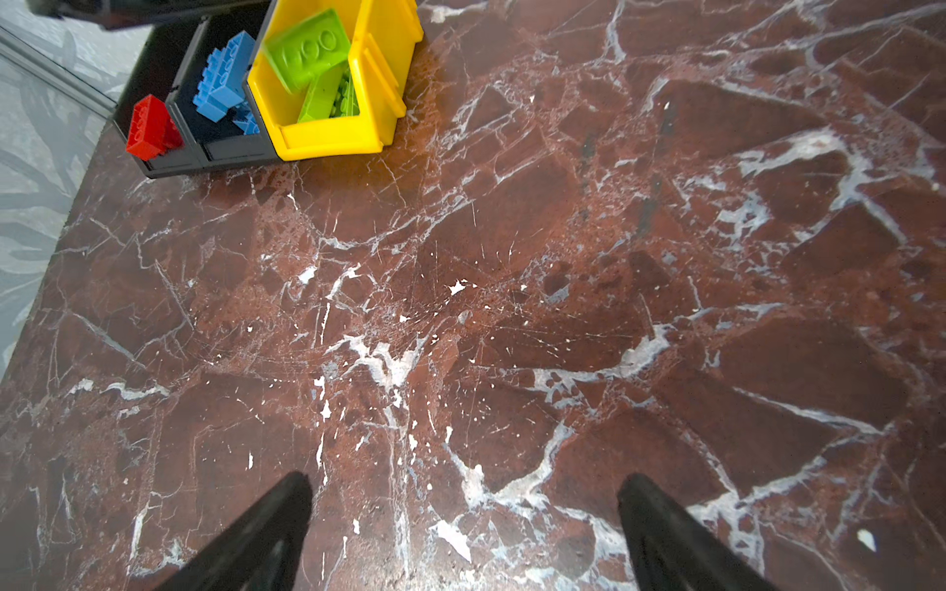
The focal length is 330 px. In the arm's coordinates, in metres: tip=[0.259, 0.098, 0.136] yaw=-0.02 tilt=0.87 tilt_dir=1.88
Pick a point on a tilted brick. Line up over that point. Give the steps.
Tilted brick: pixel (306, 48)
Where the gripper would land: (537, 453)
Gap right in the image ≈ -0.170 m
Gap up in the image ≈ 0.313 m
Image right, in the arm's axes = (cos(yaw), sin(yaw)) = (cos(-0.02), sin(-0.02)) = (1.000, -0.020)
Image up, in the arm's axes = (-sin(yaw), cos(yaw)) = (0.020, 1.000)
Move = gap right × image right + gap up × image up = -0.170 × (1.000, -0.020) + 0.313 × (0.020, 1.000) = (-0.164, 0.316) m
Goal = tip + move = (0.259, 0.098) + (-0.164, 0.316) = (0.095, 0.414) m
Length of the move = √((-0.164)² + 0.316²) = 0.356 m
Lined up before moving (within 0.02 m)? 0.356 ≥ 0.02, so no
